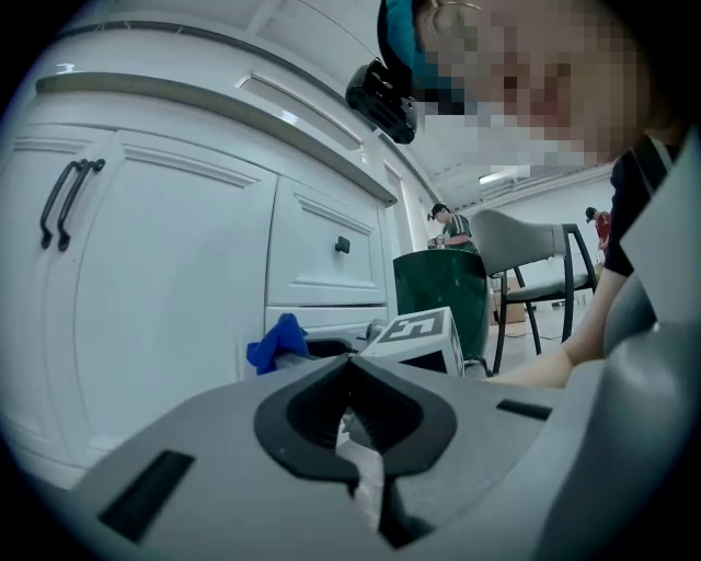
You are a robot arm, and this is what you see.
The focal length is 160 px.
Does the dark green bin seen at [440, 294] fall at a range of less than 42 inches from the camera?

yes

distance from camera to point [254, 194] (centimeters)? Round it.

22 centimeters

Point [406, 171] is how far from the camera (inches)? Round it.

98 inches

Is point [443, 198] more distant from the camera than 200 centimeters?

yes

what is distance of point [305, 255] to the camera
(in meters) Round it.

0.28 meters

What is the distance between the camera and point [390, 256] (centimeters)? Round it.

47 centimeters

